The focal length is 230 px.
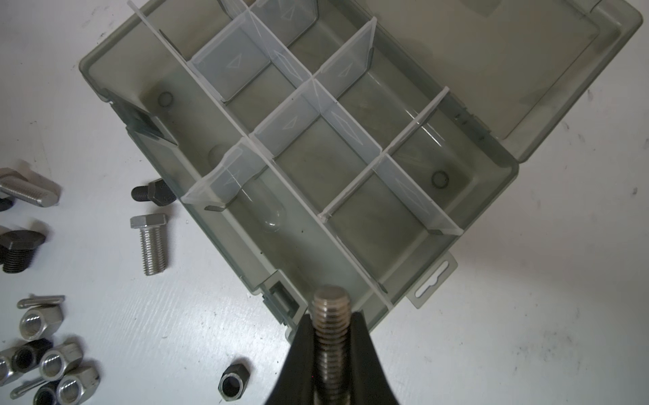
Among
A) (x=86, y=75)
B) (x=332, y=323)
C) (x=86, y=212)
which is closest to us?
(x=332, y=323)

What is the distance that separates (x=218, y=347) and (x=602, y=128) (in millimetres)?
398

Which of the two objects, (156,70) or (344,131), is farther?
(156,70)

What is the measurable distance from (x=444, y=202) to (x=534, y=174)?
8.7 centimetres

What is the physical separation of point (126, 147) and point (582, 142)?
43.8cm

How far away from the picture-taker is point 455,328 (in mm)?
195

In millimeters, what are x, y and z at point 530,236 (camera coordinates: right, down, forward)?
(175, 34, 202)

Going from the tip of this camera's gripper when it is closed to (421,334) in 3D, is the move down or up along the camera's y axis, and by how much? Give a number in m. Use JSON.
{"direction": "down", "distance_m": 0.061}

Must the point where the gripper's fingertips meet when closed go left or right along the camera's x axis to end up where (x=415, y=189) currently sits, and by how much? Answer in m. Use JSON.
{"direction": "right", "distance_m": 0.059}

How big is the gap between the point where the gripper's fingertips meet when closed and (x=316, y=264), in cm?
10.9

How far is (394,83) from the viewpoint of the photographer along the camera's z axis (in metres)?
0.214

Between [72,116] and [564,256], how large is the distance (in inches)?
19.24

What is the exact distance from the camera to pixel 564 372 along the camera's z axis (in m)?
0.187

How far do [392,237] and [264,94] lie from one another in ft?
0.583

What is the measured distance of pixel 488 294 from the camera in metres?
0.197

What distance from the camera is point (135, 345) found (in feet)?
0.667

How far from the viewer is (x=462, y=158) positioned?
0.208 m

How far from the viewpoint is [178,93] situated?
22.9 centimetres

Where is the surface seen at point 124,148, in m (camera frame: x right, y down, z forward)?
(-0.209, -0.045, 0.227)

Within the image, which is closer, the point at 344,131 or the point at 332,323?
the point at 332,323

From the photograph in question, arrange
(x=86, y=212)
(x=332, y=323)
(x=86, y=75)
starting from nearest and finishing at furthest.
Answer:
(x=332, y=323), (x=86, y=75), (x=86, y=212)

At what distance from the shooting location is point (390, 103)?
0.218 meters

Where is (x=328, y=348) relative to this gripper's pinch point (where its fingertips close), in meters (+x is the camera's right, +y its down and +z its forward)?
(0.000, -0.005, -0.023)

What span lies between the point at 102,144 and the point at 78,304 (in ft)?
0.473

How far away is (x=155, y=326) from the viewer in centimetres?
20.5

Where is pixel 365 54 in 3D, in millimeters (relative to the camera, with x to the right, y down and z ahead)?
(28, -116, 198)
